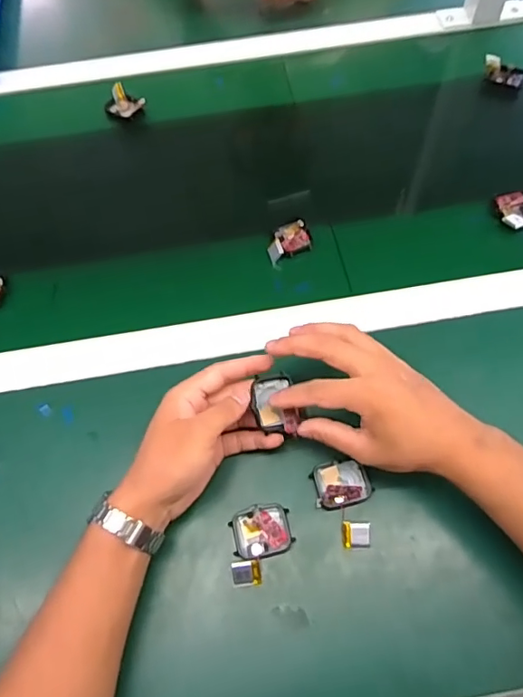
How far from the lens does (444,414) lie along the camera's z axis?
0.368 meters

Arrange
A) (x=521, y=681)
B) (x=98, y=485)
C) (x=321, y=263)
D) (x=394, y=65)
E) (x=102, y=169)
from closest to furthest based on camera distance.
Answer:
(x=521, y=681) → (x=98, y=485) → (x=321, y=263) → (x=102, y=169) → (x=394, y=65)

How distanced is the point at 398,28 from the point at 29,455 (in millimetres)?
695

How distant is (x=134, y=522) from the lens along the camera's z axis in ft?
1.171

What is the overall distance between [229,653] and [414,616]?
141 millimetres

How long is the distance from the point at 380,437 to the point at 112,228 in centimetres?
39.3

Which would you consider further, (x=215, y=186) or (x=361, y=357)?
(x=215, y=186)

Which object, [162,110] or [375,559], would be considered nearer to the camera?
[375,559]

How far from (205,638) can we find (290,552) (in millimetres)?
88

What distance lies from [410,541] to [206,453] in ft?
0.582

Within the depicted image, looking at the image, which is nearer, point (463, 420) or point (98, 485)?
point (463, 420)

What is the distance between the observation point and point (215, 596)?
1.286 ft

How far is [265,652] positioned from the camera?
0.376 meters

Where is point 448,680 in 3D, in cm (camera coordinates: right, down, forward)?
(13.3, 23.6, 36.3)

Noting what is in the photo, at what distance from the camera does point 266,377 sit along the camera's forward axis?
16.58 inches

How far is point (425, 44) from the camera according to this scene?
691mm

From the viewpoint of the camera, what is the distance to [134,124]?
2.078 ft

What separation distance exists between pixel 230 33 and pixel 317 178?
342mm

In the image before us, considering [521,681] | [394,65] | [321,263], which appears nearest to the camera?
[521,681]

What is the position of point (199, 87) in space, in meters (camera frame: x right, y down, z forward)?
(-0.079, -0.333, 0.651)

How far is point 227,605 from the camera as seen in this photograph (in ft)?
1.277

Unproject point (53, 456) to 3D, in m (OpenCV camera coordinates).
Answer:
(-0.182, 0.095, 0.446)

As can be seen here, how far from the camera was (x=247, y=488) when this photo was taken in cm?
42.4
